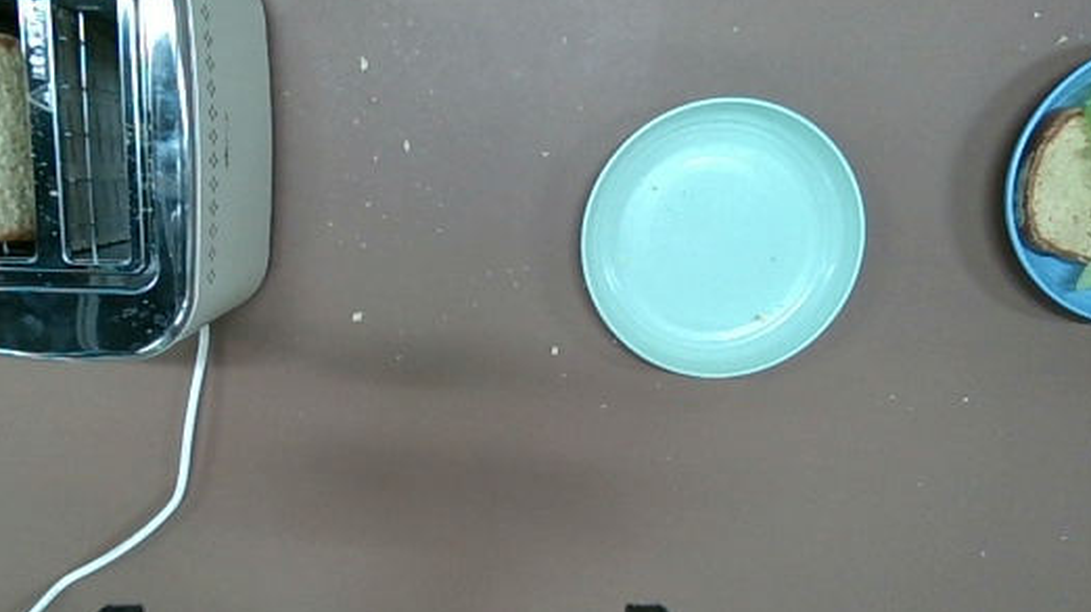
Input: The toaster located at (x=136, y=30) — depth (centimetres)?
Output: Approx. 40.9 centimetres.
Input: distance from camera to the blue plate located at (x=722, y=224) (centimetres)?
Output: Approx. 58.7 centimetres.
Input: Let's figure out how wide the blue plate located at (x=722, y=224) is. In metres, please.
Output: Approx. 0.198 metres.
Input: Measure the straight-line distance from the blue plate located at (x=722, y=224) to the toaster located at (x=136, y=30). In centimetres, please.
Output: Approx. 40.8 centimetres.
